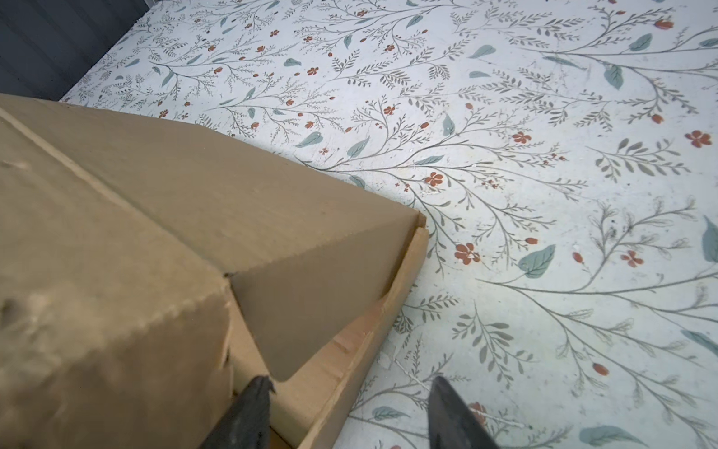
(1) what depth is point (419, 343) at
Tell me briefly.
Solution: The camera is 22.4 cm from point (419, 343).
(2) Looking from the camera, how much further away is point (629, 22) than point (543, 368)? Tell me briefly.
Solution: My estimate is 13.2 cm.
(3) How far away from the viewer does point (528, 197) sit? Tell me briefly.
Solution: The camera is 26.1 cm from point (528, 197).
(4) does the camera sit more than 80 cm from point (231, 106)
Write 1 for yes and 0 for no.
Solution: 0
